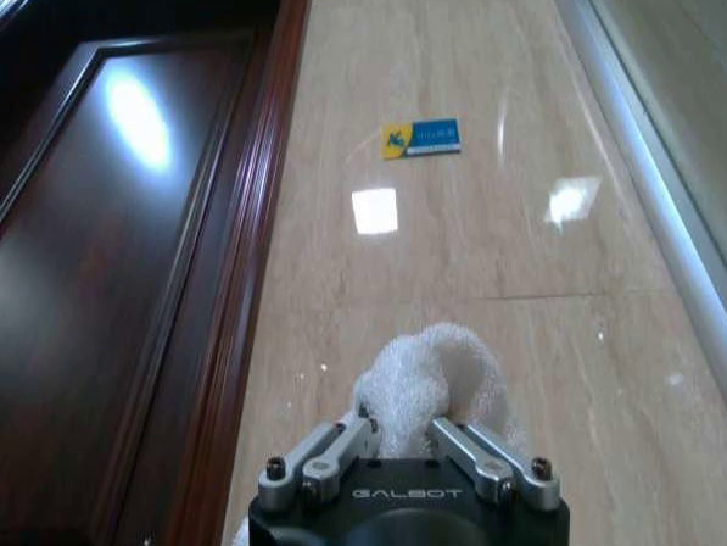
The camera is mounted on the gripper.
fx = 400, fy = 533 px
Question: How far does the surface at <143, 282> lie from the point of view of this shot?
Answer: Around 0.686 meters.

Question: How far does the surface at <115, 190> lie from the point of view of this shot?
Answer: Around 0.804 meters.

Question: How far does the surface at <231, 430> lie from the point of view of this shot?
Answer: Around 0.451 meters.

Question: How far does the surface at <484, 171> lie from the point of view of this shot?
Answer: Around 0.615 meters.

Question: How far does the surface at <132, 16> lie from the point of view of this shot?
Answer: Around 1.079 meters.

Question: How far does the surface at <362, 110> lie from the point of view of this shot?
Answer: Around 0.697 meters.

